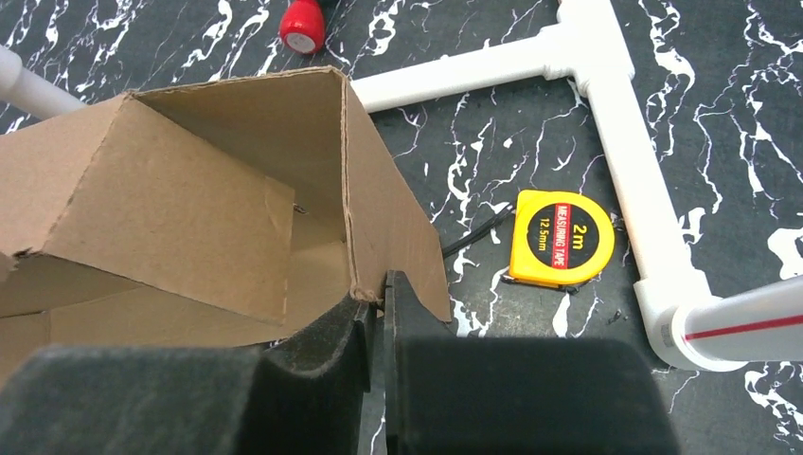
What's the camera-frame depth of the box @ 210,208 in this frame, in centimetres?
15.1 centimetres, roughly.
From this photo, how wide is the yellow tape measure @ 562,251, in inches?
roughly 2.2 inches
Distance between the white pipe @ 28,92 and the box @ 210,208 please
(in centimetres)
I'd say 21.0 centimetres.
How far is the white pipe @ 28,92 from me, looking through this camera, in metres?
Estimated at 0.256 metres.
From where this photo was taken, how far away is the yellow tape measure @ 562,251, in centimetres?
Looks like 23.7 centimetres.
